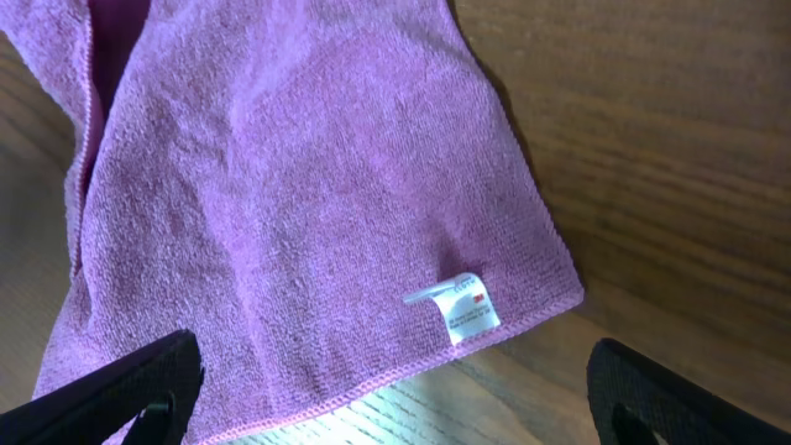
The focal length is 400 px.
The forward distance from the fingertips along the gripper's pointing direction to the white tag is 54 millimetres.
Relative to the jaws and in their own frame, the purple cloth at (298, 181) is 43 millimetres left, 12 millimetres up and 101 millimetres forward.
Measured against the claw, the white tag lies right.
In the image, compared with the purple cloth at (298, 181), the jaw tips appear lower.
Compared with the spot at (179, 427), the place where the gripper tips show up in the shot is higher.
